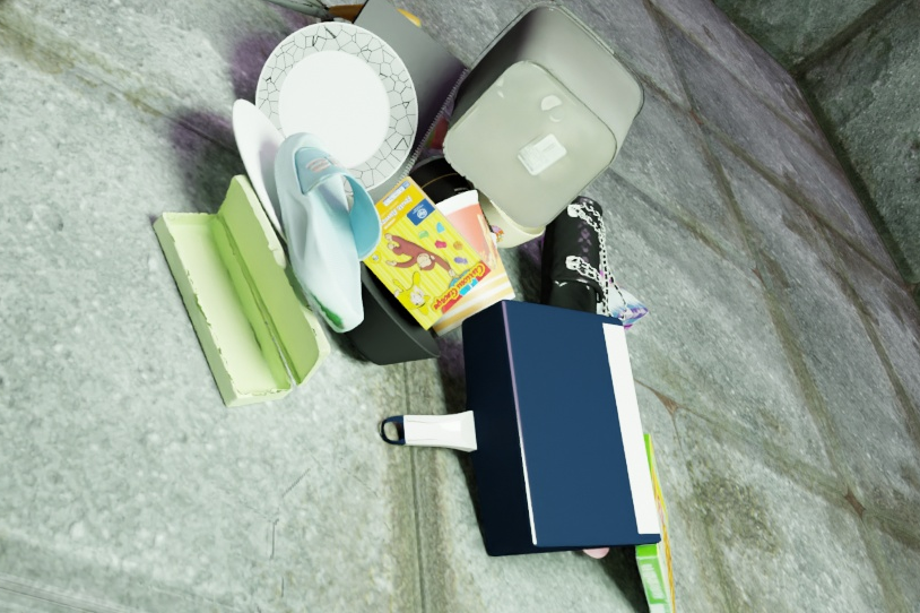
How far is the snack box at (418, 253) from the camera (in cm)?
104.7
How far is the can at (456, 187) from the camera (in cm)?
123.3
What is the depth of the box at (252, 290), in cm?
89.1
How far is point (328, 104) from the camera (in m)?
1.13
